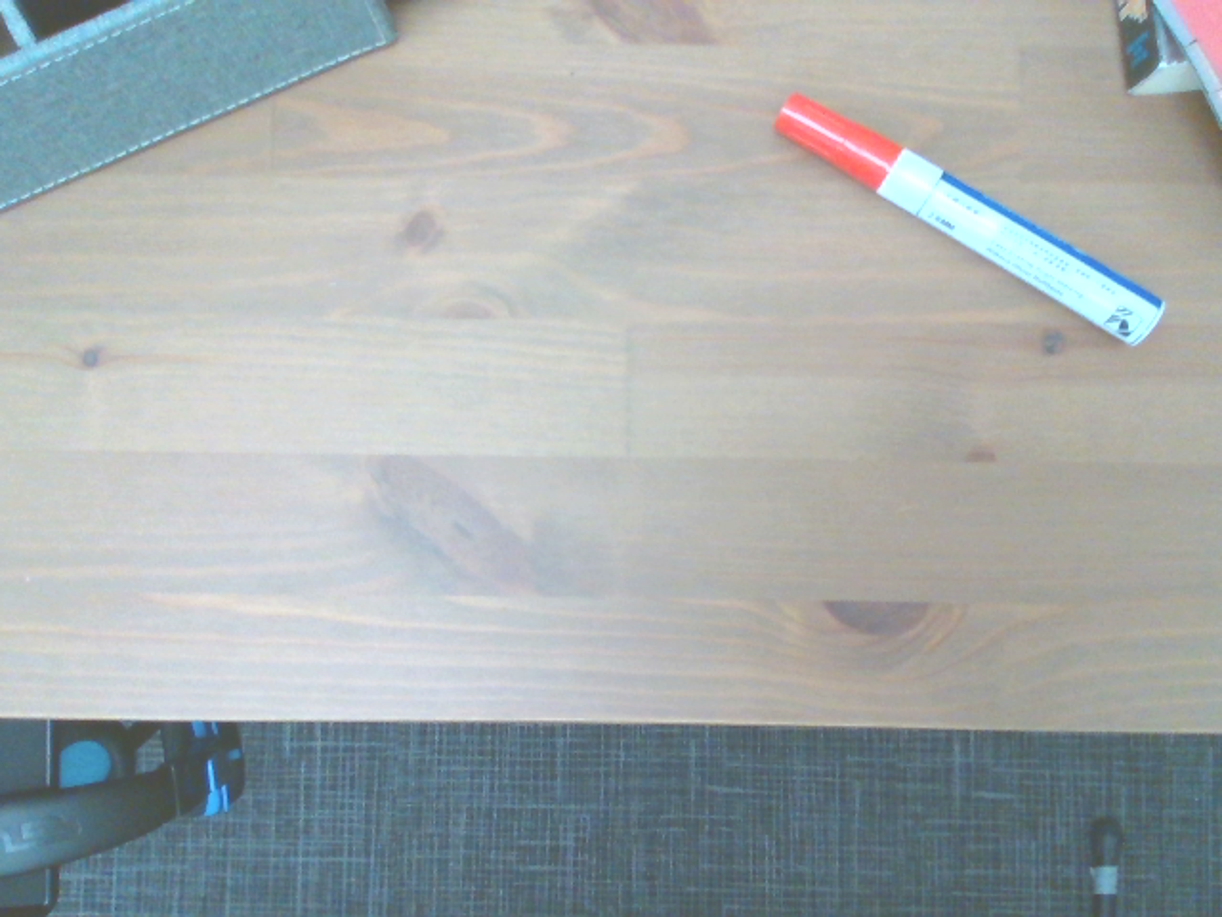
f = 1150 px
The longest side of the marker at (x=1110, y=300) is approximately 13.4 centimeters.
